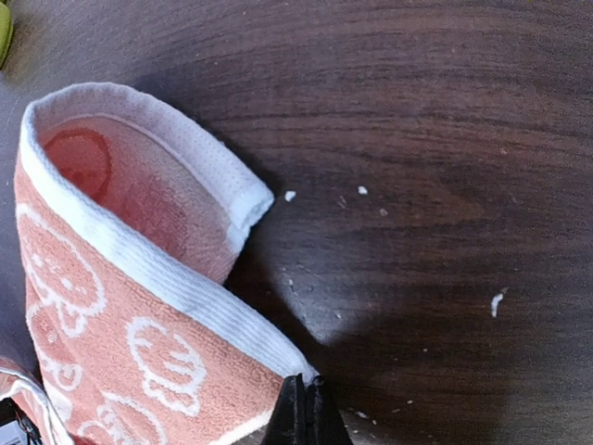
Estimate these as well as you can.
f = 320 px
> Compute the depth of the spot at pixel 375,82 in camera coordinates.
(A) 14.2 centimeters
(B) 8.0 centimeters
(B)
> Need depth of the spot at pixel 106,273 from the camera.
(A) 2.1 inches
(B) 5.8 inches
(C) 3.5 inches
(C)
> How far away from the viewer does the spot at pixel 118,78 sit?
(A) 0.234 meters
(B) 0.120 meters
(B)
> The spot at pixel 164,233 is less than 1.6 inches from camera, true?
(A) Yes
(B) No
(B)
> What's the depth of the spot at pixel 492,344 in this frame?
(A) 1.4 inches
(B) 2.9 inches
(B)
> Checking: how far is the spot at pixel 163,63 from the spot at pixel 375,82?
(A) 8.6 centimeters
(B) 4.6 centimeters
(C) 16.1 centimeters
(A)
